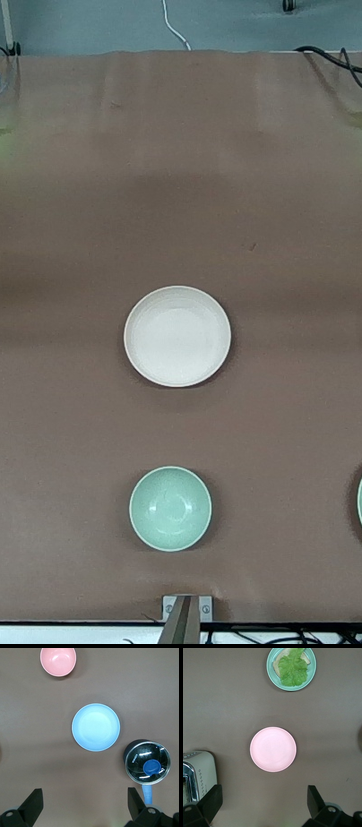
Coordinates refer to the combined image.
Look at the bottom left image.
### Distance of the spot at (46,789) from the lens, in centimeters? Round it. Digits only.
69

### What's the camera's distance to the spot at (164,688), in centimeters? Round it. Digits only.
58

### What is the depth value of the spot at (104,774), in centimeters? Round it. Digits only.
66

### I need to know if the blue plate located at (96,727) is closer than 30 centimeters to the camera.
Nope.

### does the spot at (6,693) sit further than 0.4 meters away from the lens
Yep.

